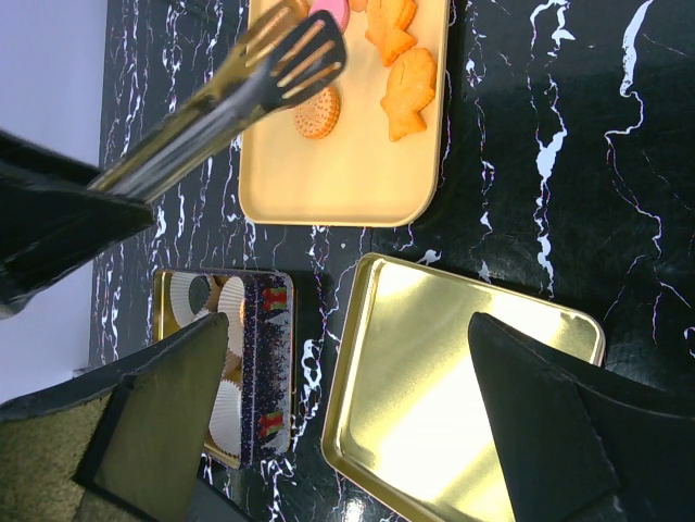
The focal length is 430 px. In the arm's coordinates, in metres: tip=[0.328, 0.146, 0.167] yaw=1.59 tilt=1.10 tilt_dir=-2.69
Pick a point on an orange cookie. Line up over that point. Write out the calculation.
Orange cookie: at (411, 82)
Going straight down, the gripper lands at: (508, 308)
Error right in the image ≈ -0.053 m
Error up in the image ≈ 0.157 m
Image right, in the arm's axes = (cos(yaw), sin(yaw)) = (cos(1.59), sin(1.59)) = (-0.019, 1.000)
Image up, in the arm's axes = (-sin(yaw), cos(yaw)) = (-1.000, -0.019)
Move = error right × image right + error up × image up = -0.053 × (-0.019, 1.000) + 0.157 × (-1.000, -0.019) = (-0.156, -0.056) m
Target = tip + move = (0.328, 0.146) + (-0.156, -0.056) = (0.172, 0.090) m
Distance to move = √((-0.156)² + (-0.056)²) = 0.166 m
Lined up to begin with (within 0.02 m)? 0.166 ≥ 0.02, so no
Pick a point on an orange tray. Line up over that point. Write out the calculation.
Orange tray: at (351, 178)
Going straight down, the gripper lands at: (508, 308)
Error right in the image ≈ -0.122 m
Error up in the image ≈ 0.105 m
Image right, in the arm's axes = (cos(yaw), sin(yaw)) = (cos(1.59), sin(1.59)) = (-0.019, 1.000)
Image up, in the arm's axes = (-sin(yaw), cos(yaw)) = (-1.000, -0.019)
Move = error right × image right + error up × image up = -0.122 × (-0.019, 1.000) + 0.105 × (-1.000, -0.019) = (-0.103, -0.124) m
Target = tip + move = (0.328, 0.146) + (-0.103, -0.124) = (0.225, 0.022) m
Distance to move = √((-0.103)² + (-0.124)²) = 0.161 m
Lined up to begin with (within 0.02 m)? 0.161 ≥ 0.02, so no
